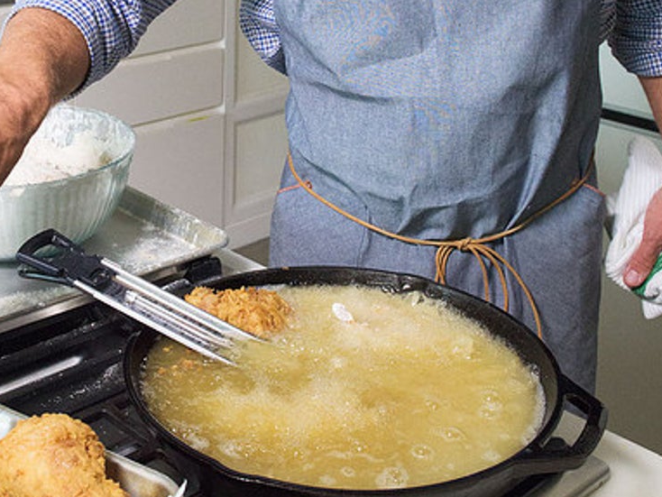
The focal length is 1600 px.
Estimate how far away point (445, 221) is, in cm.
155.7
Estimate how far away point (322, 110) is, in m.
1.566
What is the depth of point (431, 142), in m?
1.502
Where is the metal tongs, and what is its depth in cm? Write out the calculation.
Position in the image: (126, 295)
Opposite edges: (22, 245), (256, 338)
Span in the image = √((256 − 22)² + (338 − 245)²) = 252 px
Real span ≈ 20.9 cm
Distance = focal length × real span / span in the image = 1600 × 20.9 / 252 = 132.7 cm
